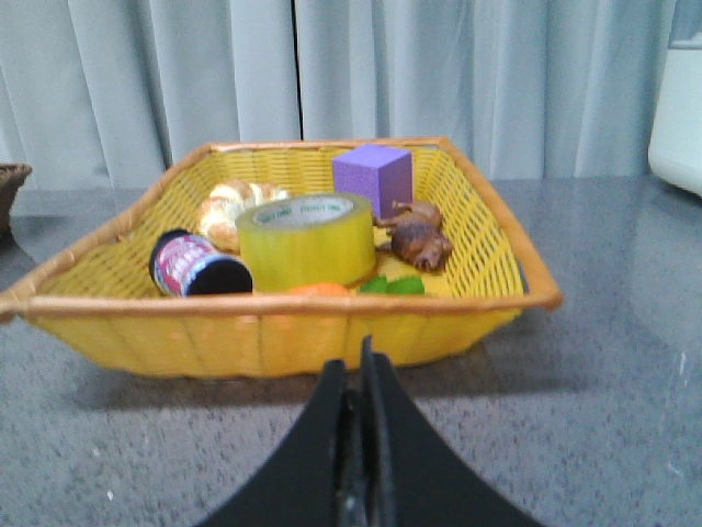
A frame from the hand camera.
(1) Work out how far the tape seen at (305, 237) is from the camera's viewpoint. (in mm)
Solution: about 392mm
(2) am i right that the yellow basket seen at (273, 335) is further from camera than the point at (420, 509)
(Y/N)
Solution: Y
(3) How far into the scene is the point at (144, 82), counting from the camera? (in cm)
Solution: about 74.0cm
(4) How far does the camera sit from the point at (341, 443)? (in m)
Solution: about 0.083m
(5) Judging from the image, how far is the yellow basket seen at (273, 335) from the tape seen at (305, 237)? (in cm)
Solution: about 12.6cm
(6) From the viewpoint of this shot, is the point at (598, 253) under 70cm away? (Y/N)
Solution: Y
